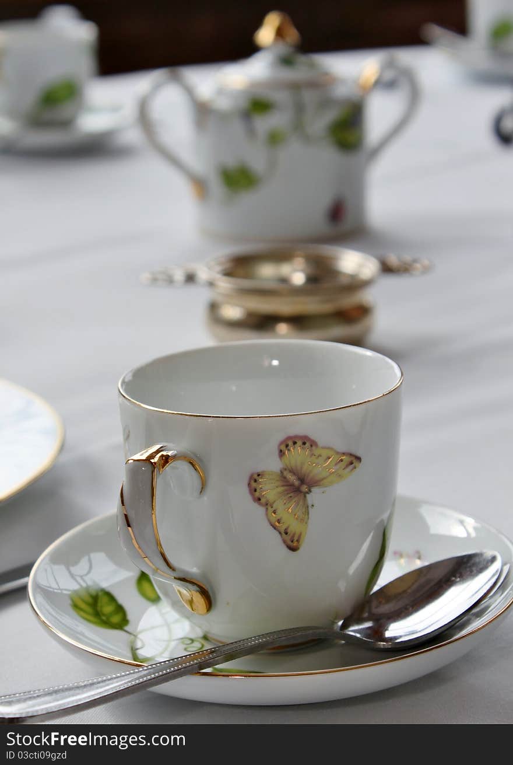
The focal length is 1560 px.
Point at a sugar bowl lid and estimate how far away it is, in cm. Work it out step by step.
Pixel: (275, 59)
Opposite edges: (221, 69), (315, 59)
Size in the image = sqrt((315 - 221)**2 + (69 - 59)**2) = 95 px
Actual size ~ 4.9 cm
Distance = focal length * actual size / size in the image = 1560 * 4.9 / 95 = 80.5 cm
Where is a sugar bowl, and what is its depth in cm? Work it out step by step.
Pixel: (280, 140)
Opposite edges: (169, 160), (413, 112)
Size in the image = sqrt((413 - 169)**2 + (160 - 112)**2) = 249 px
Actual size ~ 13.0 cm
Distance = focal length * actual size / size in the image = 1560 * 13.0 / 249 = 81.4 cm
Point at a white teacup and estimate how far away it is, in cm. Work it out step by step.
Pixel: (260, 479)
Opposite edges: (206, 631), (311, 342)
Size in the image = sqrt((311 - 206)**2 + (631 - 342)**2) = 307 px
Actual size ~ 8.2 cm
Distance = focal length * actual size / size in the image = 1560 * 8.2 / 307 = 41.7 cm
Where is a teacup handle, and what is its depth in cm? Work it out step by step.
Pixel: (147, 525)
Opposite edges: (140, 451), (189, 610)
Size in the image = sqrt((189 - 140)**2 + (610 - 451)**2) = 166 px
Actual size ~ 4.3 cm
Distance = focal length * actual size / size in the image = 1560 * 4.3 / 166 = 40.4 cm
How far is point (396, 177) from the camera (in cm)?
102.8
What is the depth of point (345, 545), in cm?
41.7
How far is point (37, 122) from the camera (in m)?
1.12
